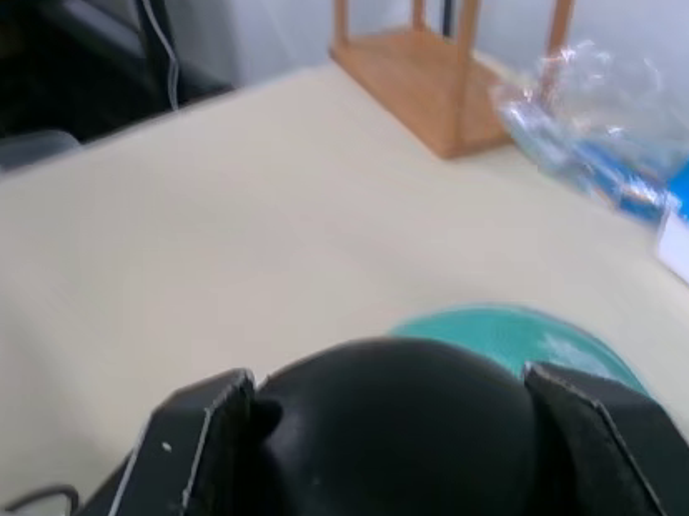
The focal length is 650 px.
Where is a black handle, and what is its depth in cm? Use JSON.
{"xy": [391, 500], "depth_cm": 7.3}
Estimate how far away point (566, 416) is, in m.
0.08
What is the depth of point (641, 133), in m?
0.60
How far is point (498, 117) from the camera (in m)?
0.68
